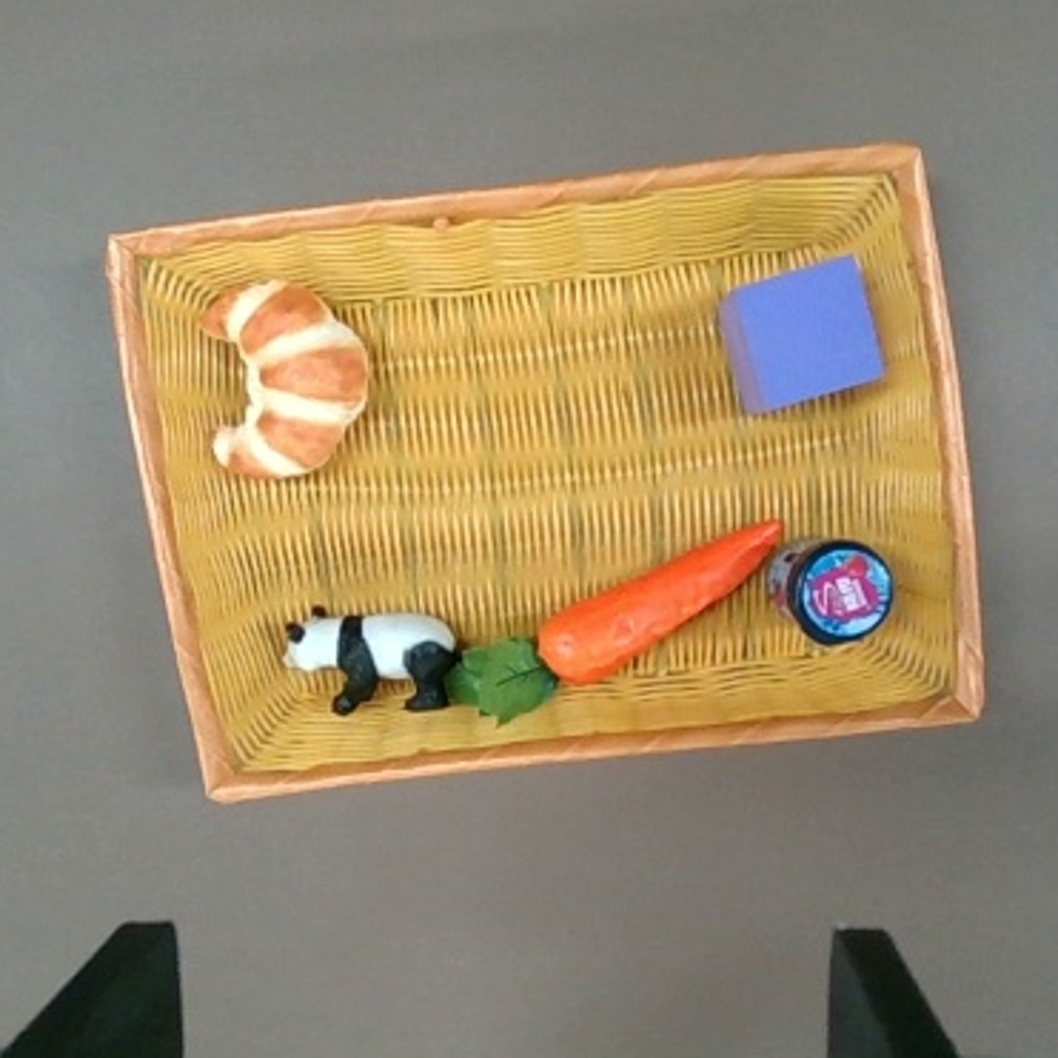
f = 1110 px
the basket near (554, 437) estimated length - 39.7 cm
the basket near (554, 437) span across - 27.8 cm
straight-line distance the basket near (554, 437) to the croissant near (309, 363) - 13.3 cm
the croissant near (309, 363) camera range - 54.3 cm
